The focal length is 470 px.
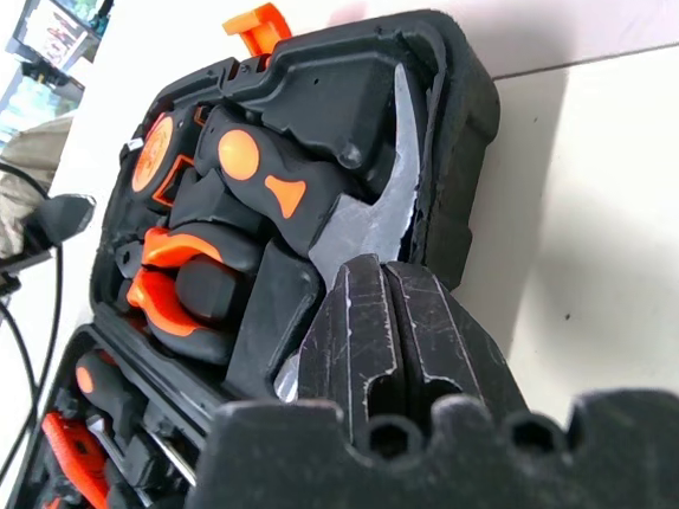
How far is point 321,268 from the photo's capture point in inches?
5.95

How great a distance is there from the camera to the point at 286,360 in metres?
0.15

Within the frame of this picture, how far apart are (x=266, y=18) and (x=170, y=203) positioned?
106mm

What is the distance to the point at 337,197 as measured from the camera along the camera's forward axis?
0.509 feet

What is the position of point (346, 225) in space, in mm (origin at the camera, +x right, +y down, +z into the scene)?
(2, -9, 148)

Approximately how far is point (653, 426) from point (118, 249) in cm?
28.0

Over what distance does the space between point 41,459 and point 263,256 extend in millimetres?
209

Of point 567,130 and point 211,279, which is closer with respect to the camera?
point 567,130

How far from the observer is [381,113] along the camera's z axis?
15.5cm

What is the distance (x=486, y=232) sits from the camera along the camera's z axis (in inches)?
5.64

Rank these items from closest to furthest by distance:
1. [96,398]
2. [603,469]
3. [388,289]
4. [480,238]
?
[603,469] → [388,289] → [480,238] → [96,398]

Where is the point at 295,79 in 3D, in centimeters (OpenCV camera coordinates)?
(-1.8, -6.9, 18.8)

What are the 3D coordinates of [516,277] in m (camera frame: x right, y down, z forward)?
(0.051, 0.007, 0.133)

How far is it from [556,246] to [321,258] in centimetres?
7.0

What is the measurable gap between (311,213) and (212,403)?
0.247 feet

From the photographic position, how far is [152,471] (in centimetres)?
19.4

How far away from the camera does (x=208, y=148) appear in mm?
216

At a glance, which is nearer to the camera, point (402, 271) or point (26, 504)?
point (402, 271)

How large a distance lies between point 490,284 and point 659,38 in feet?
0.27

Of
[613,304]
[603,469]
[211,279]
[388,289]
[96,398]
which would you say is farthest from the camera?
[96,398]

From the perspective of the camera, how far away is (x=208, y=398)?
0.17 metres

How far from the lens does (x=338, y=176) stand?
0.16 m
